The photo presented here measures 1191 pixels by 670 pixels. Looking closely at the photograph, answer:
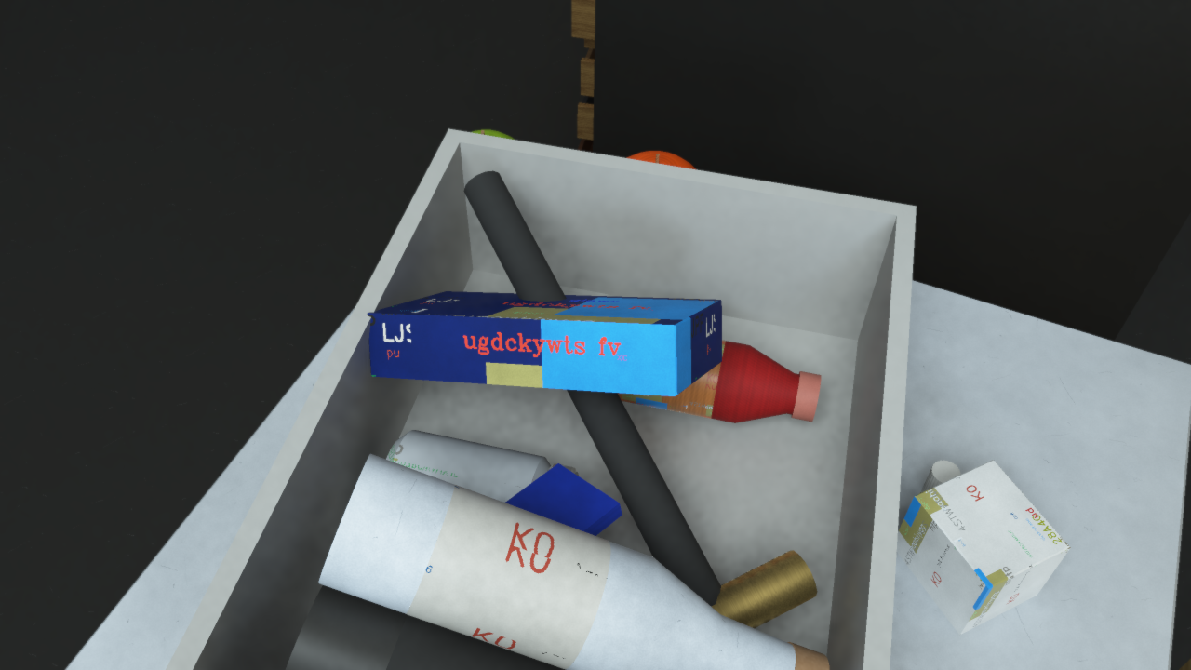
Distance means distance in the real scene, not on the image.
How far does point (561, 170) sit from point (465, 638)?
0.318m

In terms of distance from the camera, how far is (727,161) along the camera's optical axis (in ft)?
3.618

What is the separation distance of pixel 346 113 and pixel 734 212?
6.162ft

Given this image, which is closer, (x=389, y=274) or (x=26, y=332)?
(x=389, y=274)

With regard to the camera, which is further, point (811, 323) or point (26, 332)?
point (26, 332)

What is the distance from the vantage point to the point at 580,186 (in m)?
0.684

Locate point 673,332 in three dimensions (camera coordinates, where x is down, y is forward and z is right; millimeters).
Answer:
(-1, 517, 38)

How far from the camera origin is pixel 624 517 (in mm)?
635

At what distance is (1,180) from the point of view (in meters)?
2.217

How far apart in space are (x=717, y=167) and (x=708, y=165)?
1.0cm

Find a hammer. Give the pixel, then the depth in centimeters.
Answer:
[628,448], 57.1 centimeters

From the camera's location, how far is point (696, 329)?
21.62 inches

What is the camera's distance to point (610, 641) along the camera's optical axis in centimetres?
45.4

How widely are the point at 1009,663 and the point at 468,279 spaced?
0.428 meters

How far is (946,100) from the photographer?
95.0 centimetres

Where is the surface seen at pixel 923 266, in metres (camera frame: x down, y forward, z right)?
(-0.071, 1.094, 0.339)

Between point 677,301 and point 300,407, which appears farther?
point 300,407

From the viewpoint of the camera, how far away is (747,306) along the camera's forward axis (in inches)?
28.76
